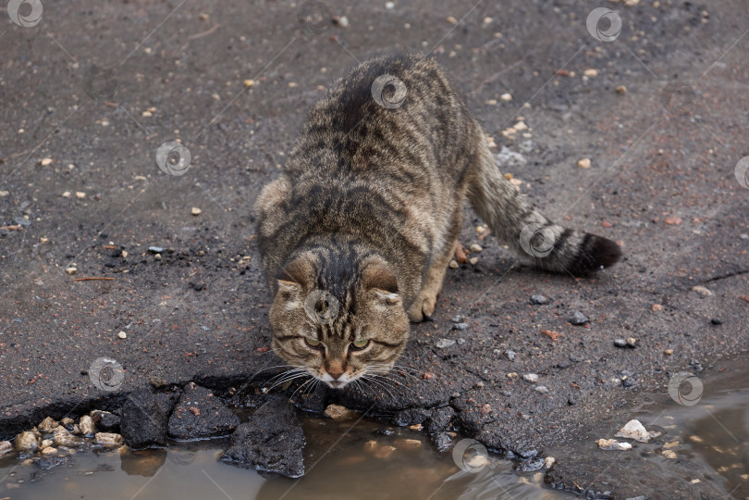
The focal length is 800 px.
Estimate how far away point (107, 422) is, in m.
4.281
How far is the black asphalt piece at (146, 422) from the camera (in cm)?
415.6
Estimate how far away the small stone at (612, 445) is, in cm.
409.4
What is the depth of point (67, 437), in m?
4.184
